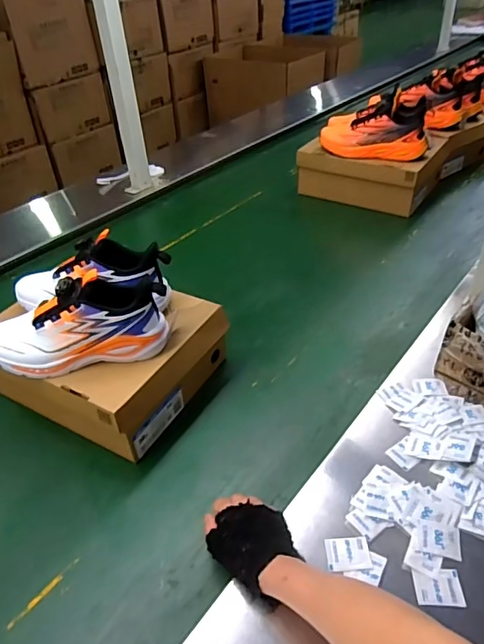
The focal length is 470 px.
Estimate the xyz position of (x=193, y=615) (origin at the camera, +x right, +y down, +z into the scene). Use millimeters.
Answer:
(-51, 307, 493)

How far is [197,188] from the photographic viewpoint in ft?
4.505

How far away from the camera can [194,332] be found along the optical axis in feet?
2.231

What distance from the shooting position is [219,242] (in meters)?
1.055

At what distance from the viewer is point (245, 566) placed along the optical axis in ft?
1.547

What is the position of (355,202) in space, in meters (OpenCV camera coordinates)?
(0.287, -0.302, 1.197)

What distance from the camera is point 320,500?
1.820 feet

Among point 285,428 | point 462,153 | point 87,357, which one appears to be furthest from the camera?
point 462,153

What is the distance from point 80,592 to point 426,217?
41.64 inches

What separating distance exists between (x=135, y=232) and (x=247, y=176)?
365mm

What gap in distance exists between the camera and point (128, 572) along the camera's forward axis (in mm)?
530

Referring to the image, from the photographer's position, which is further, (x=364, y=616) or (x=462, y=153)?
(x=462, y=153)

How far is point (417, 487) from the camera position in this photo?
54.9 centimetres

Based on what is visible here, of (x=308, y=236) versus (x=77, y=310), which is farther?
(x=308, y=236)

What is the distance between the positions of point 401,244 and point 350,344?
37.7 cm

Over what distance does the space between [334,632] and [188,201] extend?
3.912ft

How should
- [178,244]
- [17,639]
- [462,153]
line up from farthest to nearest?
1. [462,153]
2. [178,244]
3. [17,639]

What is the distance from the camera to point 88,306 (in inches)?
22.93

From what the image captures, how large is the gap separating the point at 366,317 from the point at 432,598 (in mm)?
491

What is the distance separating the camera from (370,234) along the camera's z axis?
3.607ft

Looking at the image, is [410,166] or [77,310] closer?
[77,310]

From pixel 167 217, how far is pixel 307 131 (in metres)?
0.612

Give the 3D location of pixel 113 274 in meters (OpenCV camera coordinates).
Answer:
(-0.179, -0.067, 0.660)
